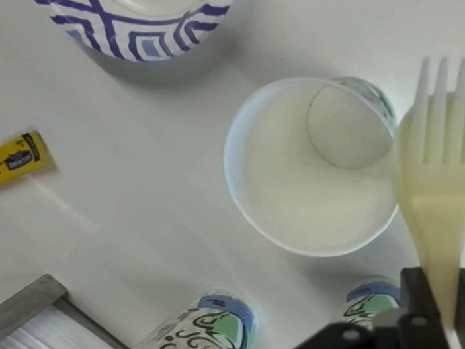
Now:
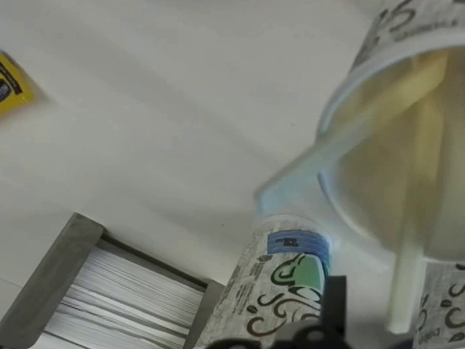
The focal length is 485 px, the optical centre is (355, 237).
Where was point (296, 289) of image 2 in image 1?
[213, 333]
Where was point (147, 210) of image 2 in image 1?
[107, 275]
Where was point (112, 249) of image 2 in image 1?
[66, 310]
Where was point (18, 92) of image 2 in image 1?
[37, 160]
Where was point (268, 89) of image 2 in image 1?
[219, 172]
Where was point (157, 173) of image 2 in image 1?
[123, 238]
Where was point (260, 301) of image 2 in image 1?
[178, 334]
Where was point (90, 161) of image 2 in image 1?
[73, 225]
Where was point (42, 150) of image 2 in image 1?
[38, 212]
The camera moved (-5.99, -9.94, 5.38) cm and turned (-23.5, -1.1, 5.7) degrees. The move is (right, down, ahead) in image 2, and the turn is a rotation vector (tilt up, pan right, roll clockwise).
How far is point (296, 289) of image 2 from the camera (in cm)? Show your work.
Same point in image 1: (213, 333)
Lens distortion: small
With the camera's turn undone = (213, 333) rotated by (23.5, 1.1, -5.7) degrees = (224, 145)
Shift in y = 145 - 289 = -144 px
Pixels from centre = 145 - 237 = -92 px
Depth = (focal length * move down - pixels from centre * move ahead) / shift = (485 * (-9.94) - (-92) * 5.38) / (-144) = (-4820.9 - (-494.96)) / (-144) = -4325.94 / (-144) = 30.0 cm
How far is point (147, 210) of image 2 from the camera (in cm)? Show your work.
Same point in image 1: (107, 275)
Lens distortion: small
With the camera's turn undone = (107, 275) rotated by (23.5, 1.1, -5.7) degrees = (103, 97)
Shift in y = 97 - 210 = -113 px
Pixels from centre = 97 - 237 = -140 px
Depth = (focal length * move down - pixels from centre * move ahead) / shift = (485 * (-9.94) - (-140) * 5.38) / (-113) = (-4820.9 - (-753.2)) / (-113) = -4067.7 / (-113) = 36.0 cm
